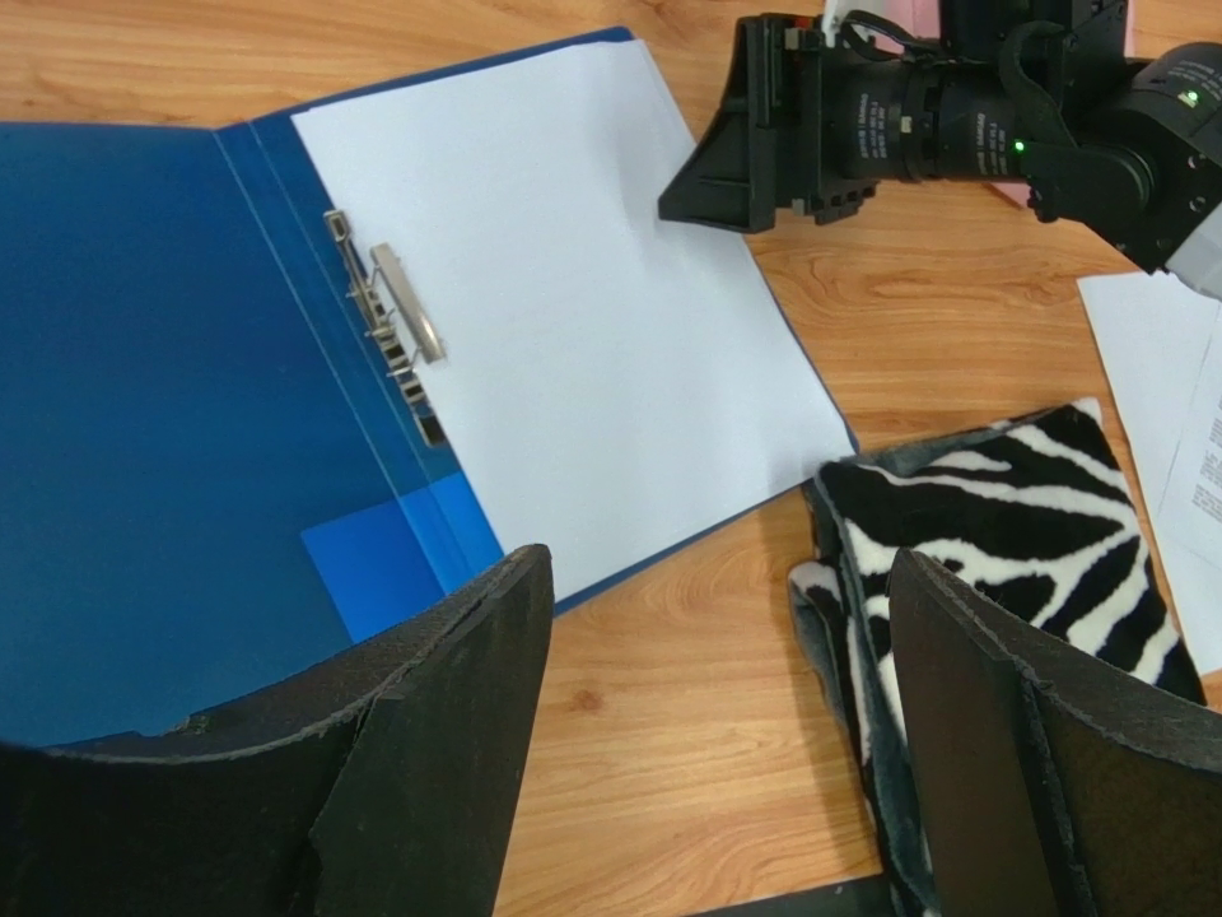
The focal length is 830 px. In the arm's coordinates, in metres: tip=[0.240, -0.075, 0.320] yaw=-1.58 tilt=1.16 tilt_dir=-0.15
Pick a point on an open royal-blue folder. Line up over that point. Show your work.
Open royal-blue folder: pixel (89, 382)
Spot straight below the gripper: (538, 647)
Error right in the picture ≈ -0.223 m
Error up in the picture ≈ 0.117 m
Picture right, in the arm's axes = (cos(yaw), sin(yaw)) = (cos(-1.58), sin(-1.58)) = (-0.009, -1.000)
Picture up, in the arm's axes = (-sin(yaw), cos(yaw)) = (1.000, -0.009)
Move = error right * picture right + error up * picture up = -0.223 * (-0.009, -1.000) + 0.117 * (1.000, -0.009) = (0.119, 0.222) m
New position = tip + move = (0.240, -0.075) + (0.119, 0.222) = (0.359, 0.147) m
Distance to move = sqrt(0.119^2 + 0.222^2) = 0.252 m
Lined up before the move (within 0.02 m)? 0.252 >= 0.02, so no
